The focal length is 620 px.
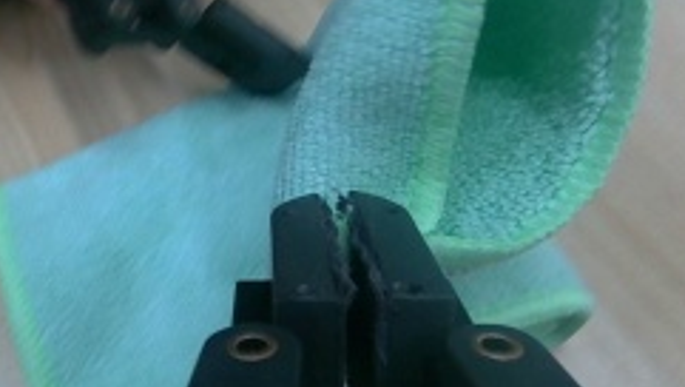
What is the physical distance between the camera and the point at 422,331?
0.246ft

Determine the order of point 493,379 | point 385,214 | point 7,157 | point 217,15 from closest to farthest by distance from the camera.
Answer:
point 493,379 < point 385,214 < point 217,15 < point 7,157

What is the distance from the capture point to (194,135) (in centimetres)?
20.6

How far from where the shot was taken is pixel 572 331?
0.570ft

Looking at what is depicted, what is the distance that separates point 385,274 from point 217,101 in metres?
0.149

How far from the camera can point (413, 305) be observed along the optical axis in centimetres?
7.5

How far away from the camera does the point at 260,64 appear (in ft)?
0.641

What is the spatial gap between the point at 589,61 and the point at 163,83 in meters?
0.146

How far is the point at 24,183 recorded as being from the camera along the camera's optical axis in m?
0.197

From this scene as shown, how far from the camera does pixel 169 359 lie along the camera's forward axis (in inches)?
6.49

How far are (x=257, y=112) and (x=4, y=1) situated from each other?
136mm

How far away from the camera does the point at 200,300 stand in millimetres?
174

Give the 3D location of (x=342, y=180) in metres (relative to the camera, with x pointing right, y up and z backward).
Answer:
(0.000, 0.002, -0.124)

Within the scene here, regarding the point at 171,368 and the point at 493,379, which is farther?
the point at 171,368

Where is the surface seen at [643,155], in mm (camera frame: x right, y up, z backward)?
(94, 12, -205)

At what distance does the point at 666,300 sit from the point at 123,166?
0.169 metres

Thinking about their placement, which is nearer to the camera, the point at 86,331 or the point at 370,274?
the point at 370,274
